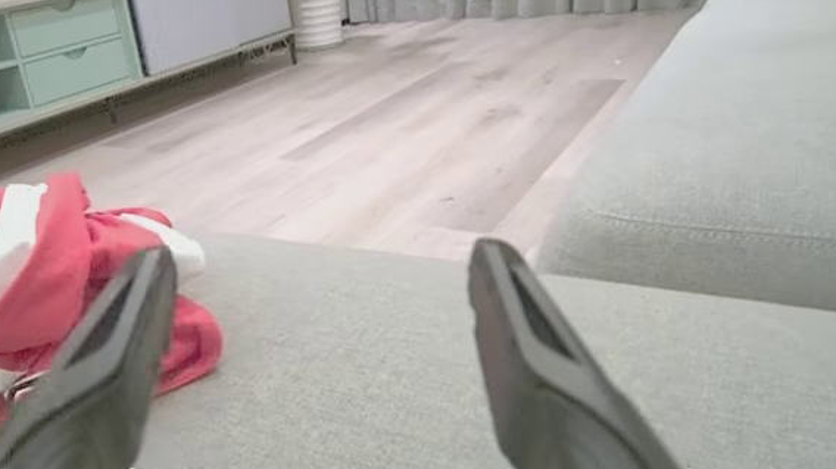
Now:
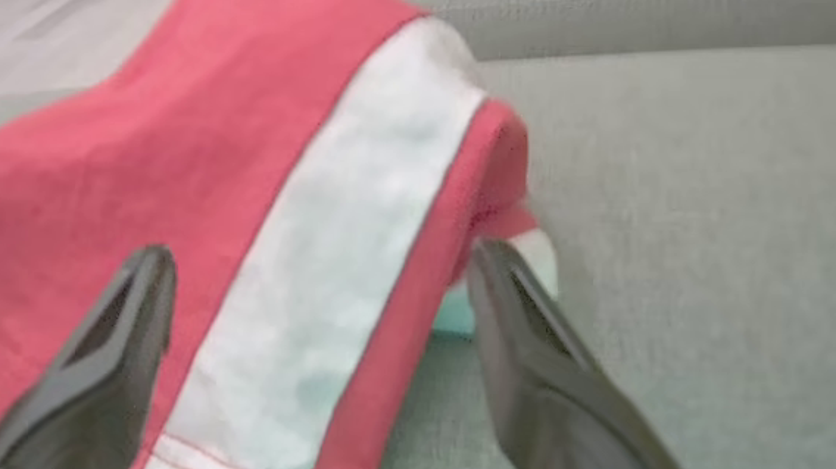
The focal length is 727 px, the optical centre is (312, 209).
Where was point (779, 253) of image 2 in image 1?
out of view
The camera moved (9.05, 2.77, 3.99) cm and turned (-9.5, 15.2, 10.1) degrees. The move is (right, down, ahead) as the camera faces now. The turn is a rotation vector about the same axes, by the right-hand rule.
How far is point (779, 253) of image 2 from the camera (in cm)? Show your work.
Match in image 1: out of view, so can't triangulate
Depth by eye: about 20.6 cm
